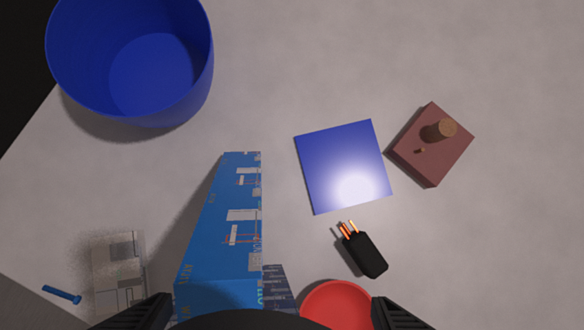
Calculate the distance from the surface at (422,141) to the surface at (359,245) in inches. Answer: 6
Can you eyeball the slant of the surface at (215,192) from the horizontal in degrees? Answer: 65
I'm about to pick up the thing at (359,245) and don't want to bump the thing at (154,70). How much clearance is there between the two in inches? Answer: 8
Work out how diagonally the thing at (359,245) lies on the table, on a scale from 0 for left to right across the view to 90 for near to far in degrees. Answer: 55
